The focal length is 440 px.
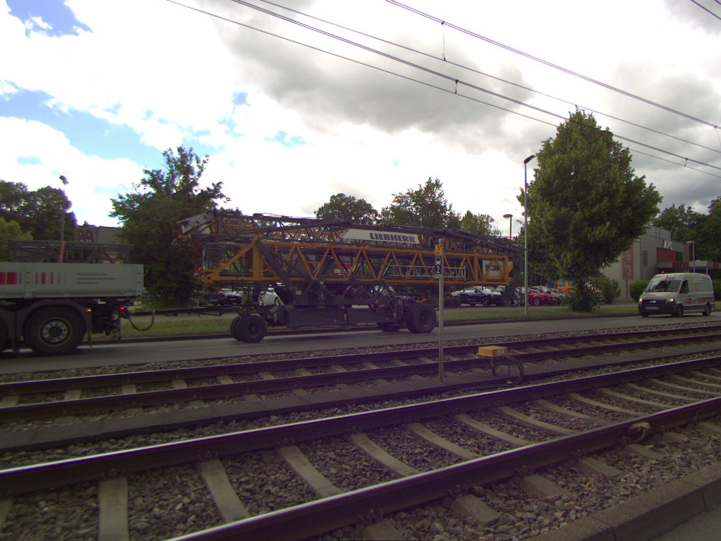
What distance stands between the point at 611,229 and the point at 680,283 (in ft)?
19.0

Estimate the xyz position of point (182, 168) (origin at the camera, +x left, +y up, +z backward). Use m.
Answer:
(8.20, 4.50, -20.86)

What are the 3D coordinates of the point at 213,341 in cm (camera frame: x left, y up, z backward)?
(389, -182, -1199)

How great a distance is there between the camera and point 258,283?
1310 cm

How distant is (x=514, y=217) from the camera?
28.9 meters

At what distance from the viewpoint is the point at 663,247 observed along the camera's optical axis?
57.6 meters

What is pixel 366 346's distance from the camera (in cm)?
940

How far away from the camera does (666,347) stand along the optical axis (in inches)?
365

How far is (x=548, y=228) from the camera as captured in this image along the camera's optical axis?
2539 cm

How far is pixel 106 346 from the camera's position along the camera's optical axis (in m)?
10.9

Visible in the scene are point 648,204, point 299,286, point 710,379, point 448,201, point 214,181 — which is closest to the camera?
point 710,379

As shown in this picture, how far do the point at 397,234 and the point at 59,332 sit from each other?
1026cm

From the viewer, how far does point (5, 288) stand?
31.3ft

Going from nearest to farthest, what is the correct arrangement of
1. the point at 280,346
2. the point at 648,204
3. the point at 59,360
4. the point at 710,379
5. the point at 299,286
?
the point at 710,379, the point at 59,360, the point at 280,346, the point at 299,286, the point at 648,204

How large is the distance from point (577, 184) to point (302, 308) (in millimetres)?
19374

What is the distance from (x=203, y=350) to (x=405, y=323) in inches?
345

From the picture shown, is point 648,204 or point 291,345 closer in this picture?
point 291,345

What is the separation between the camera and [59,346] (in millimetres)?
11527

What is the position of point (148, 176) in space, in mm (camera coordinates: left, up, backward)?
(9648, 4131, -20705)

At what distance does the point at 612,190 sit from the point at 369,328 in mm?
16563

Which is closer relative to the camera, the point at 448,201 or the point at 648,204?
the point at 648,204

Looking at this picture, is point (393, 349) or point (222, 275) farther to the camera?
point (222, 275)

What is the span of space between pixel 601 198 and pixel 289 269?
1869cm
